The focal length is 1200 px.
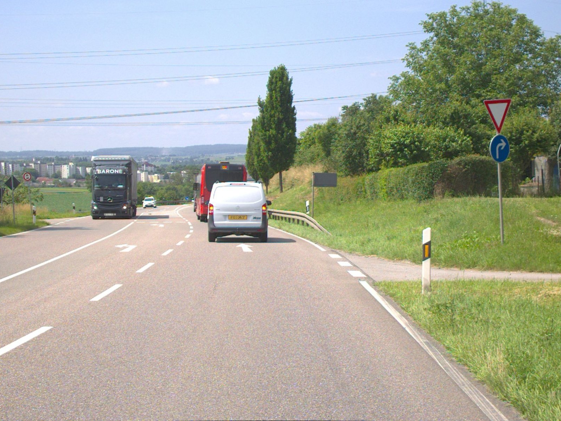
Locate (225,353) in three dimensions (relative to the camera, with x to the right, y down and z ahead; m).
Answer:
(-0.53, 1.36, 11.57)

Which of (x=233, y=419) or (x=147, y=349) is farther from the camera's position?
(x=147, y=349)

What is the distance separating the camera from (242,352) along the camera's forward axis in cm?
1156

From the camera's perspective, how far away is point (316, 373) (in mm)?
10333

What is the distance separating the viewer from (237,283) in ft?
68.2

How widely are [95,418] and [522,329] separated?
16.9 feet

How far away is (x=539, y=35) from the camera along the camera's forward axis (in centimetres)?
7446

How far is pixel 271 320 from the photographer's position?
14.6 meters

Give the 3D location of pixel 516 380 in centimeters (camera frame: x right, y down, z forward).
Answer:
(175, 124, 891)

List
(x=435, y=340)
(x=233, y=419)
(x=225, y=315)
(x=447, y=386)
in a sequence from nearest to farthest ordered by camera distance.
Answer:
(x=233, y=419)
(x=447, y=386)
(x=435, y=340)
(x=225, y=315)

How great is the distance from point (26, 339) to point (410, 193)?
40.6m

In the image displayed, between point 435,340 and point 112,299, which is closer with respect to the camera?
point 435,340

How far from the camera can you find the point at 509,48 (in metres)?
74.1

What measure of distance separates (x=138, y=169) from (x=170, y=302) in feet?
201

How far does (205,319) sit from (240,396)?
5.56 m

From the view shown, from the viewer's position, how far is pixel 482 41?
74.4 meters

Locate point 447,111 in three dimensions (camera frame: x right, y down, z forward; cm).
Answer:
(990, -587, 7147)

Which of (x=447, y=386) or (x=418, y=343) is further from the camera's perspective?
(x=418, y=343)

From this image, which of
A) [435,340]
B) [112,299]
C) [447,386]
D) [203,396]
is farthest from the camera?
[112,299]

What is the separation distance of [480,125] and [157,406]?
205 ft

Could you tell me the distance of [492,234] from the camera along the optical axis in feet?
91.3

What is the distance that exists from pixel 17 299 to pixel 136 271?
6.69m

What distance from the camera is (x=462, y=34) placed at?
76584mm
